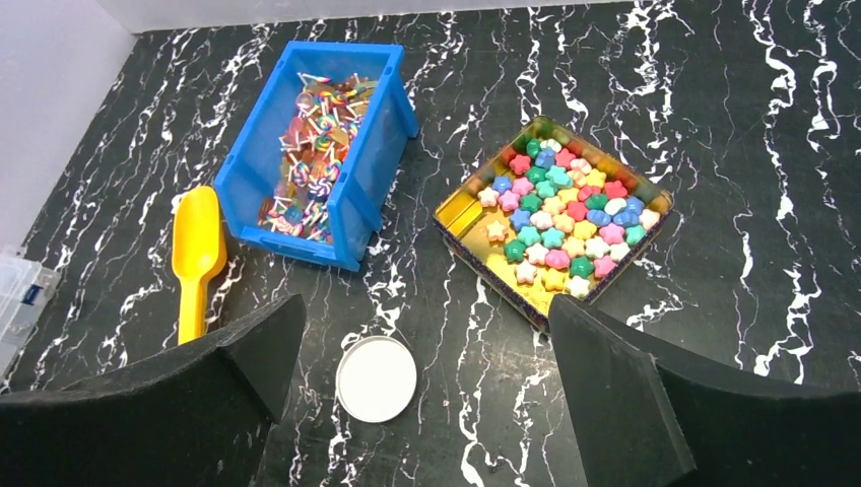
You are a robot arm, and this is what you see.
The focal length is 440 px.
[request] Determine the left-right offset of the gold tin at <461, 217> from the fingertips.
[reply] The lateral shift required before the jaws line up with the gold tin at <461, 217> is 1.5 inches to the right.
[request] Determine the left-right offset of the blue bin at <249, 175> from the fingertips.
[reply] The lateral shift required before the jaws line up with the blue bin at <249, 175> is 7.8 inches to the left.
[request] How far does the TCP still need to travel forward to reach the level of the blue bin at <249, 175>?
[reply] Moving straight along its axis, the tool tip reaches the level of the blue bin at <249, 175> after 11.9 inches.
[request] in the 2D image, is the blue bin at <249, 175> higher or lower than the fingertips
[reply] In the 2D image, the blue bin at <249, 175> appears higher than the fingertips.
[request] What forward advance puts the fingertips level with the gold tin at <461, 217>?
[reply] The axial distance from the jaws to the gold tin at <461, 217> is 10.2 inches.
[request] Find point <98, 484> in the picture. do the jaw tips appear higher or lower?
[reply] The jaw tips are higher in the picture.
